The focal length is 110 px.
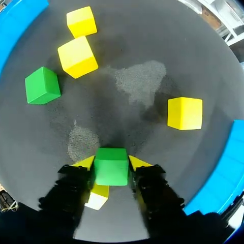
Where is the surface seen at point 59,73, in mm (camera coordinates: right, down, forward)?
(-72, -57, 101)

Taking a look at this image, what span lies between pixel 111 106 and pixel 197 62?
13.1 cm

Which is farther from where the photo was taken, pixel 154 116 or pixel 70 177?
pixel 154 116

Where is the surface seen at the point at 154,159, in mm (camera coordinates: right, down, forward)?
(38, 43, 116)

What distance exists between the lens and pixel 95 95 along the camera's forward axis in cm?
10.6

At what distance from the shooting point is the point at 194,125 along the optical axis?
8.2cm

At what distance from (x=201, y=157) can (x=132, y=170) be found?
0.116 meters

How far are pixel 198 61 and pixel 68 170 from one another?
7.59 inches

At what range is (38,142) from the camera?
0.361ft

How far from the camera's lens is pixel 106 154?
9.5 centimetres

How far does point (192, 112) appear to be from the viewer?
8.0cm

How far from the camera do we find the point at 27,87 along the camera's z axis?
0.074 metres

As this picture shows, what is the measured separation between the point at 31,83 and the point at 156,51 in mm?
141

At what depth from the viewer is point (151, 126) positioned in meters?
0.111

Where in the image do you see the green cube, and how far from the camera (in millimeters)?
(111, 165), 85 millimeters

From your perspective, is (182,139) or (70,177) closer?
(70,177)

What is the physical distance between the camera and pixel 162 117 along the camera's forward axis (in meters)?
0.110
